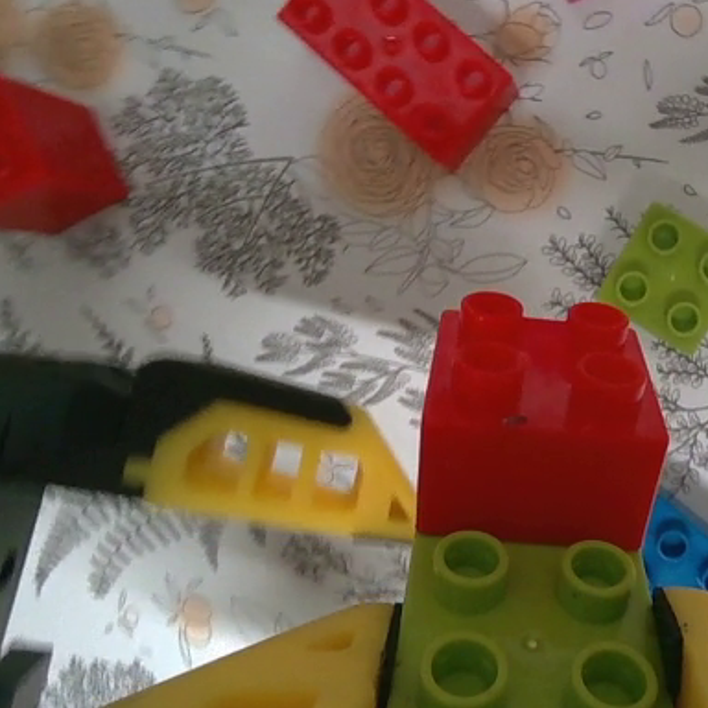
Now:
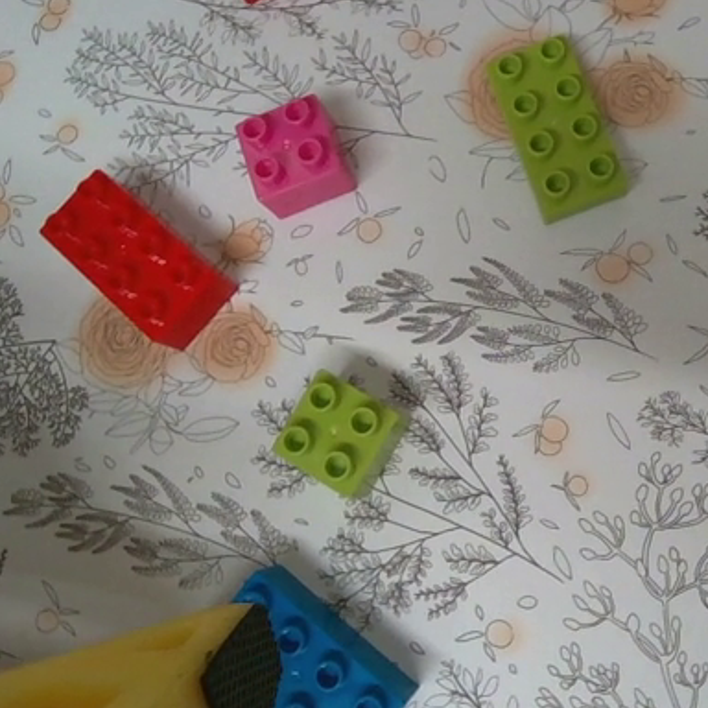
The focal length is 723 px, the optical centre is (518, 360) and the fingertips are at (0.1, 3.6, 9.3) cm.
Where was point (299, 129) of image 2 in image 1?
out of view
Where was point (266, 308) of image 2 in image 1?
[555, 121]
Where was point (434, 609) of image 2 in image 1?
out of view
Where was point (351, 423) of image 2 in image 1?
[702, 268]
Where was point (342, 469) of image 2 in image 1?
[690, 323]
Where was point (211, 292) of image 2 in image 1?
[498, 97]
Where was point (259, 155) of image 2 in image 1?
out of view
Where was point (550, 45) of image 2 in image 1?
out of view
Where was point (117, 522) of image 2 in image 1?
[388, 372]
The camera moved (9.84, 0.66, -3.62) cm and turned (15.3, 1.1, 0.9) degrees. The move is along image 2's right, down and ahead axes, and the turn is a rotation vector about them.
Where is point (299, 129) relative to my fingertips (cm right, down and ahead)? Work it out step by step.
Match in image 1: out of view, so can't triangulate
Estimated depth ~ 25.2 cm
Right of the camera = (x - centre x) * depth / focal length = (299 - 518) * 25.2 / 723 = -7.6 cm
Down from the camera = (y - centre y) * depth / focal length = (129 - 360) * 25.2 / 723 = -8.1 cm
Offset = (right, down, depth) - fingertips = (-7.6, -8.1, 25.2) - (0.1, 3.6, 9.3) = (-7.7, -11.7, 15.9) cm
Between the fingers? no
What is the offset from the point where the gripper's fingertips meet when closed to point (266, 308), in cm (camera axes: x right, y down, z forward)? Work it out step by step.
Match in image 1: (555, 121)
Lens distortion: small
With the camera's turn undone = (555, 121) rotated by (-15.3, -1.1, -0.9) degrees = (537, 322)
Parallax in x = 537 - 266 = 271 px
Pixels from centre = 537 - 518 = 19 px
Depth = (focal length * move right - pixels from centre * move ahead) / parallax = (723 * 9.84 - 19 * (-3.62)) / 271 = (7114.32 - (-68.78)) / 271 = 7183.1 / 271 = 26.5 cm
Right of the camera = (x - centre x) * depth / focal length = (266 - 518) * 26.5 / 723 = -9.2 cm
Down from the camera = (y - centre y) * depth / focal length = (308 - 360) * 26.5 / 723 = -1.9 cm
Offset = (right, down, depth) - fingertips = (-9.2, -1.9, 26.5) - (0.1, 3.6, 9.3) = (-9.3, -5.5, 17.2) cm
Between the fingers? no
